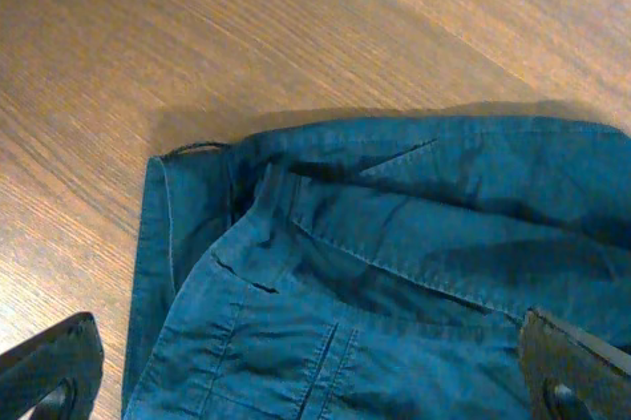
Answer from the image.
Horizontally, the navy garment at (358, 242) is offset from the gripper to the right.
The range from the camera to the navy garment is 309 mm.
